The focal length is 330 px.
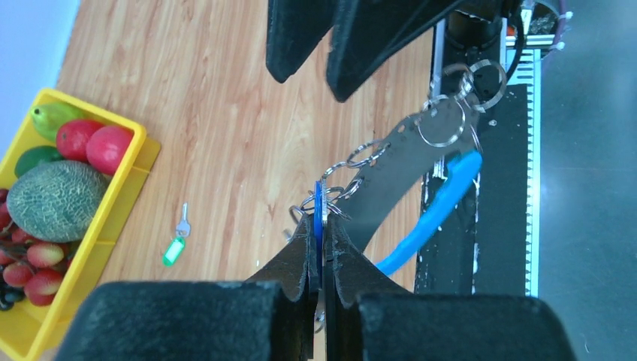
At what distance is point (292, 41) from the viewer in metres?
0.150

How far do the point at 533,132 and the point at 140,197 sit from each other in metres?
0.577

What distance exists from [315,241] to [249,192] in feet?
1.249

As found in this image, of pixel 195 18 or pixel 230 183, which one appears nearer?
pixel 230 183

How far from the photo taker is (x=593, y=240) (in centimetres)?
35.4

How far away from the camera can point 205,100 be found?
0.533 metres

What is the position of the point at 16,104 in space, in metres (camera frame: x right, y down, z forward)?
(-0.570, -0.146, 0.595)

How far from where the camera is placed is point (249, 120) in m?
0.502

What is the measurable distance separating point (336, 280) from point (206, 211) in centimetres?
44.8

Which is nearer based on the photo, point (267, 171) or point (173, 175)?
point (267, 171)

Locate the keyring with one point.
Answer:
(391, 171)

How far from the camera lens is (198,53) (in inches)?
21.94

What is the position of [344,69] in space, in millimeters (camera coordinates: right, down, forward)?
(8, -43, 124)

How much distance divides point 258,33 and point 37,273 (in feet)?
1.604

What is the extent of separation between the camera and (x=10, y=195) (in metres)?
0.428

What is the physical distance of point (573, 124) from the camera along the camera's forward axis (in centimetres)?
38.2

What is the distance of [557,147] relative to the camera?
1.251 ft

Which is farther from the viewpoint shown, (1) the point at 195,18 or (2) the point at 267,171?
(1) the point at 195,18
